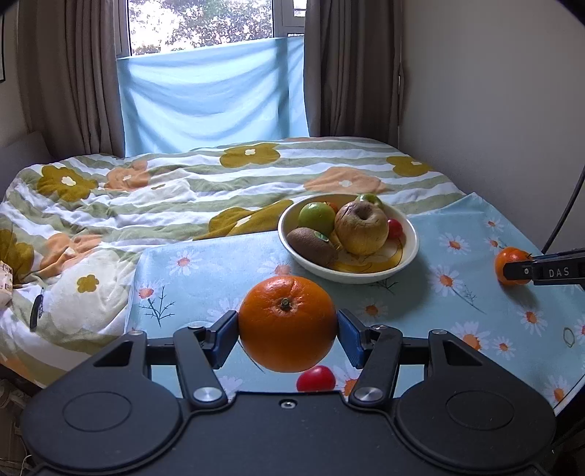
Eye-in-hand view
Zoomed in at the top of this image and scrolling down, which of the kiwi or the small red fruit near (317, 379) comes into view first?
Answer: the kiwi
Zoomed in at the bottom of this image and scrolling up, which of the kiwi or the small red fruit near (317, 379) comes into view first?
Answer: the small red fruit
